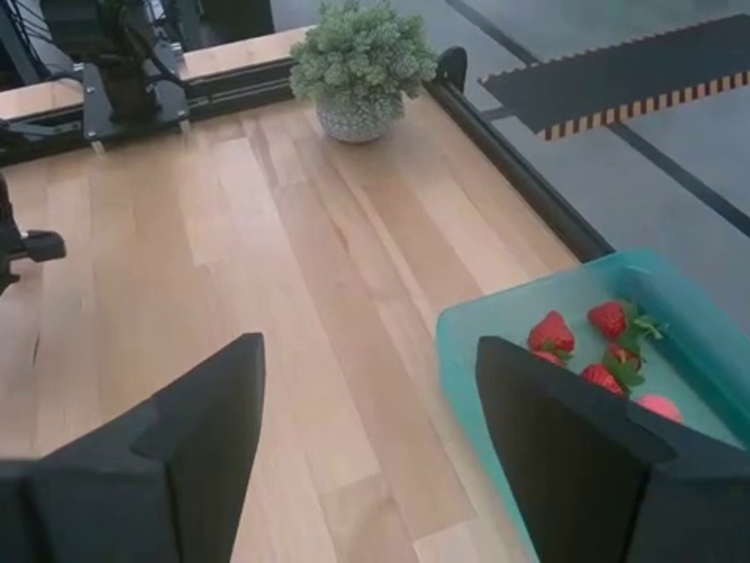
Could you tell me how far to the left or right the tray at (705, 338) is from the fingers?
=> 10.0in right
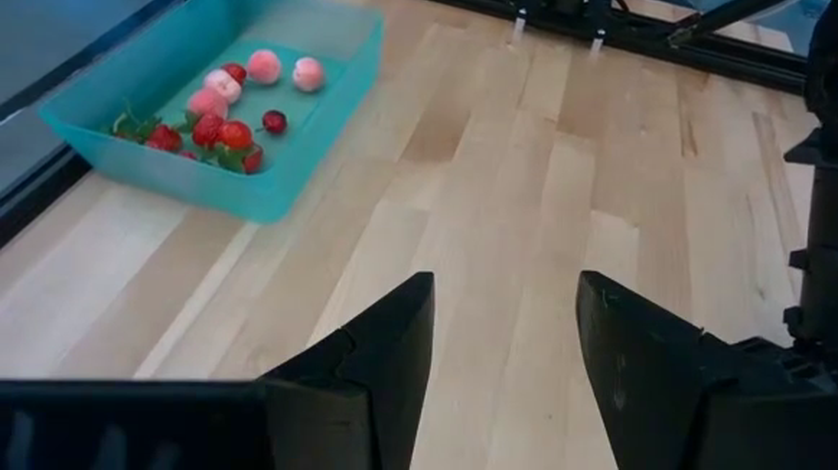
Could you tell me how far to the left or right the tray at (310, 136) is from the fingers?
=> 5.5in left
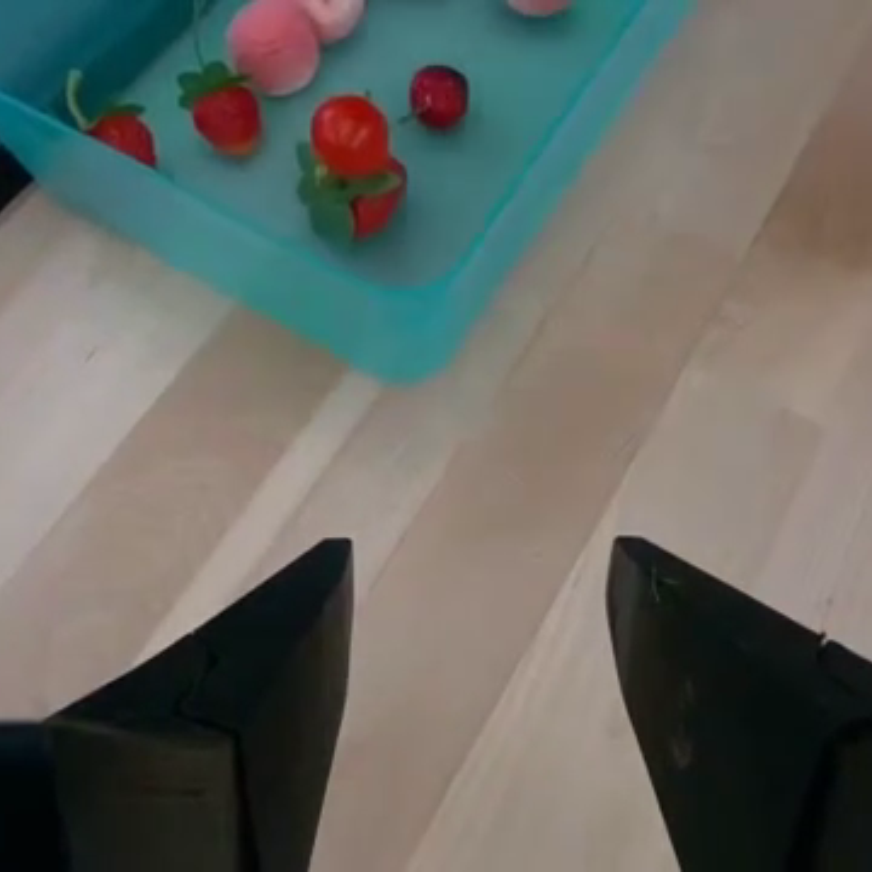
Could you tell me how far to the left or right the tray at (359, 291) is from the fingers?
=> 1.0in left
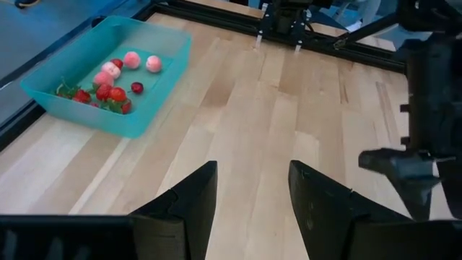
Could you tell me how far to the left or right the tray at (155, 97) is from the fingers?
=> 5.7in left
